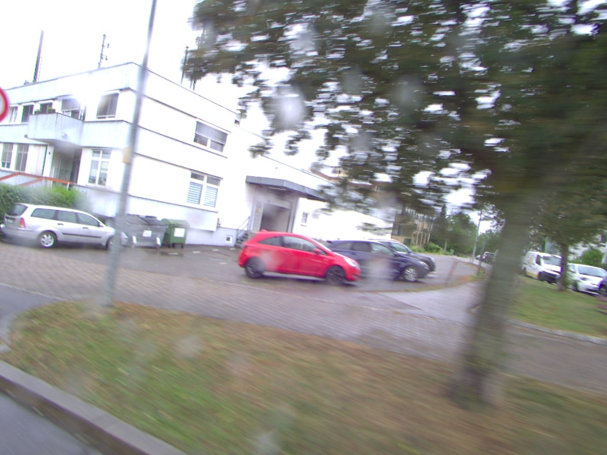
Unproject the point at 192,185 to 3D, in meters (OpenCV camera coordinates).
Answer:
(-6.50, -2.31, 21.47)

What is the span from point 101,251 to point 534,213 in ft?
47.7

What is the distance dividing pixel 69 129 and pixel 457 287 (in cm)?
2000

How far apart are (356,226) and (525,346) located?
391 centimetres

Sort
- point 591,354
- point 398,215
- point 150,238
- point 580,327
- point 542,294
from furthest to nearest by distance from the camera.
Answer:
point 150,238, point 542,294, point 580,327, point 591,354, point 398,215

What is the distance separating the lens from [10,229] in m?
12.5

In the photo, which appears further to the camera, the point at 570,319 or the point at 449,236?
the point at 570,319

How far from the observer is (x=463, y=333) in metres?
7.07

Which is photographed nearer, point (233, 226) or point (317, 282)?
point (317, 282)

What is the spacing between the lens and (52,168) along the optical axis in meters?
22.2

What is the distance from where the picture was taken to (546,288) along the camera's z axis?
16.8 meters

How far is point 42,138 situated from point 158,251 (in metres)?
9.64

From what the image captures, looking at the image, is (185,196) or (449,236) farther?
(185,196)

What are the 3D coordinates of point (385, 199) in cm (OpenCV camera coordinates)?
(103, -34, 484)

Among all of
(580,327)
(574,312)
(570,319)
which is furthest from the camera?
(574,312)

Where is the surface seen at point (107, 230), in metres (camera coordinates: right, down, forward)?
(-7.99, 0.11, 14.78)

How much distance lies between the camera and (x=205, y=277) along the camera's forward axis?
10.4 meters

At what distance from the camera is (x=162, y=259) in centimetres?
1448

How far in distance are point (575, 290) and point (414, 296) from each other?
1194 cm

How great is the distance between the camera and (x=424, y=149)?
3.72 m

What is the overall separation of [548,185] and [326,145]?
2539 mm

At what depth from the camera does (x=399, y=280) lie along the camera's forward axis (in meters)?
15.1

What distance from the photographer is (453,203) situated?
15.7 ft
